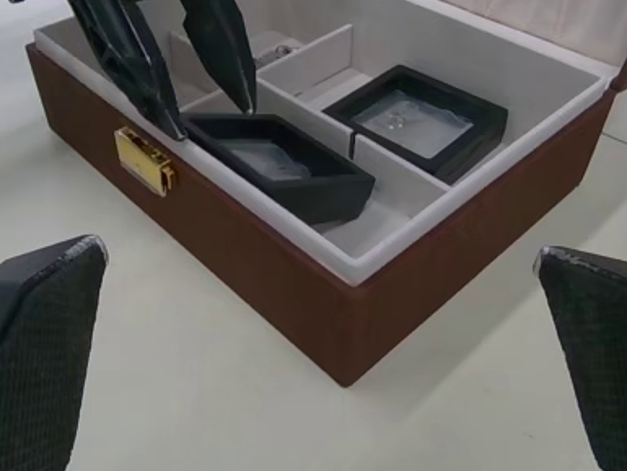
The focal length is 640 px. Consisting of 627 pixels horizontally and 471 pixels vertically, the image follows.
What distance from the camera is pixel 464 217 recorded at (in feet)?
0.742

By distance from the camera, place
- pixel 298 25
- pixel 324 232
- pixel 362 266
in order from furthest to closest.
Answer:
pixel 298 25
pixel 324 232
pixel 362 266

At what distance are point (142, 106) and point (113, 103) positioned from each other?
0.031 meters

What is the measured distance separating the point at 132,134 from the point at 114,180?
5.3cm

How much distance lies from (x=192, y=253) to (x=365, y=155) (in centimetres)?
9.0

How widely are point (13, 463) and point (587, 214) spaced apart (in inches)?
11.31

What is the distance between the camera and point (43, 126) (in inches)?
13.41

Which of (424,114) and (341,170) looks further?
(424,114)

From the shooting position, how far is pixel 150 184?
0.833 feet

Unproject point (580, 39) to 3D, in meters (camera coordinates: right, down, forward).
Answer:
(0.130, -0.096, 0.313)

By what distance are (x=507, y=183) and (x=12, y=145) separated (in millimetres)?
251

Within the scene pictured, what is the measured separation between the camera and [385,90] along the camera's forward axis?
0.338m

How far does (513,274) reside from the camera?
0.903 ft

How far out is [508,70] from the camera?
318 millimetres

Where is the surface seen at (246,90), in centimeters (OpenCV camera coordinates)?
(-3.0, -6.4, 27.7)

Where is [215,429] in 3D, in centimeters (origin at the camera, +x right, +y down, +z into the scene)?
(-3.4, 6.6, 21.8)

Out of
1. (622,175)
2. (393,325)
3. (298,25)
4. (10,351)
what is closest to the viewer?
(10,351)

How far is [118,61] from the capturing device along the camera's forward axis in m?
0.235

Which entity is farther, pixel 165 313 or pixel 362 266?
pixel 165 313

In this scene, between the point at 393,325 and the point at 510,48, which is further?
the point at 510,48

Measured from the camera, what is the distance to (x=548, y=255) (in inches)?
3.97

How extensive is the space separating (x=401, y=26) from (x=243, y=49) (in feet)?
0.373

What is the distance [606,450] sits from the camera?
88 millimetres
